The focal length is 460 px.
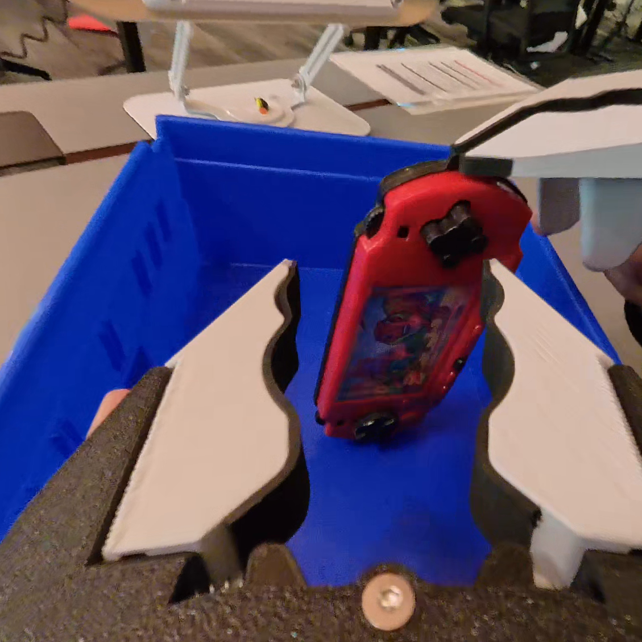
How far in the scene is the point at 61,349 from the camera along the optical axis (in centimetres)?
17.8

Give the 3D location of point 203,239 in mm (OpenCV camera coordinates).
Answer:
(-75, -57, 334)

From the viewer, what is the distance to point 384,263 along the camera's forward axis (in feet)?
0.496

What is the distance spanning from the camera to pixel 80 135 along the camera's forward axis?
0.465 m

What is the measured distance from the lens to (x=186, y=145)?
29.0 cm

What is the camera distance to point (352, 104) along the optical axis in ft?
1.890

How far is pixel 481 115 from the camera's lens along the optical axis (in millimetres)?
591

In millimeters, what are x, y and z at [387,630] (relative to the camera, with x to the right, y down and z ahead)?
(8, 35, 52)

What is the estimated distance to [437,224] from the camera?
143 mm

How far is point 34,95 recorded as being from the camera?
512mm

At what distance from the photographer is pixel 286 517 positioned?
7.6cm
